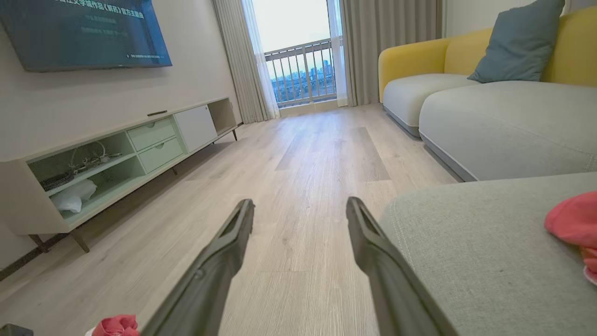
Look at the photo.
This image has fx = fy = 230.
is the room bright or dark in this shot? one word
bright
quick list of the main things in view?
sofa, cushion, TV, low cabinet, curtains, window, red cloth, gripper fingers
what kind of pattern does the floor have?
pale wood-grain planks
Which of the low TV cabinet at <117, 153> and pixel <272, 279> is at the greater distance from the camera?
Ranking the low TV cabinet at <117, 153> and pixel <272, 279> by depth, the farther comes out as the low TV cabinet at <117, 153>.
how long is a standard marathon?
A standard marathon is about 42.2 km long.
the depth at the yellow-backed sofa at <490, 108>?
From the lens, the yellow-backed sofa at <490, 108> is about 80.5 centimeters away.
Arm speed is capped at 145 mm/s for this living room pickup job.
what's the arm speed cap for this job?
The arm speed is capped at 145 mm/s.
